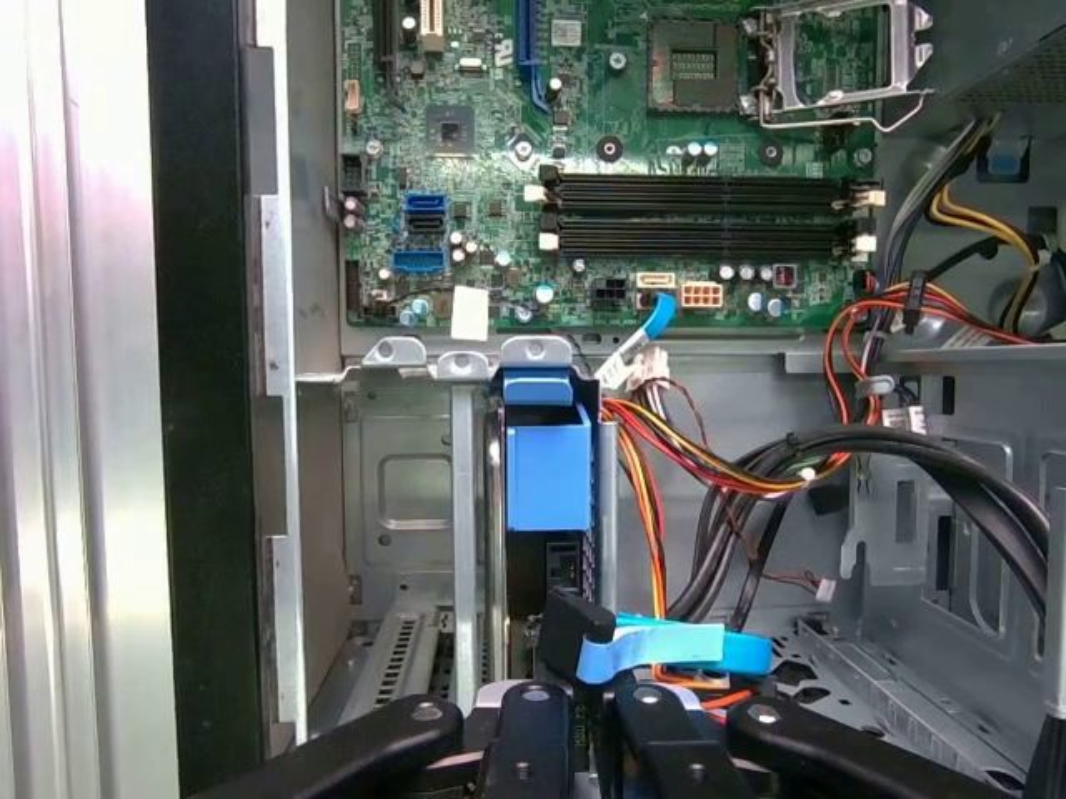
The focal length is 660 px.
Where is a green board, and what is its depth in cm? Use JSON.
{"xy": [393, 150], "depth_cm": 29.7}
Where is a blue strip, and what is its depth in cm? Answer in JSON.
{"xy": [668, 645], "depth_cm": 14.2}
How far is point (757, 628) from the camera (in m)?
0.333
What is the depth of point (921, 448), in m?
0.238
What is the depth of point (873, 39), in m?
0.303
